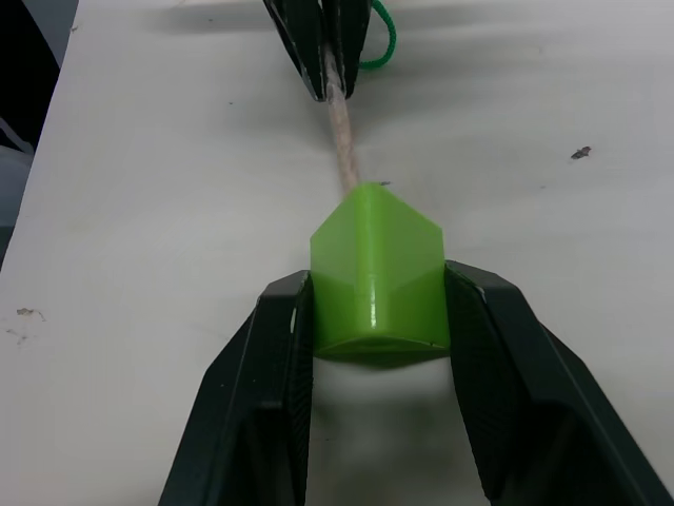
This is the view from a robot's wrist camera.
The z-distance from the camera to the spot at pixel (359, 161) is 12 centimetres.
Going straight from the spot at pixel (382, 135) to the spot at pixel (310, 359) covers 7 centimetres.
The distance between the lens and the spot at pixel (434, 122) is 13 centimetres.
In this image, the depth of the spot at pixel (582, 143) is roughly 12 centimetres.
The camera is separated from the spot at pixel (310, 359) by 8 centimetres.
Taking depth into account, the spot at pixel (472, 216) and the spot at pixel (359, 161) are 3 centimetres apart.
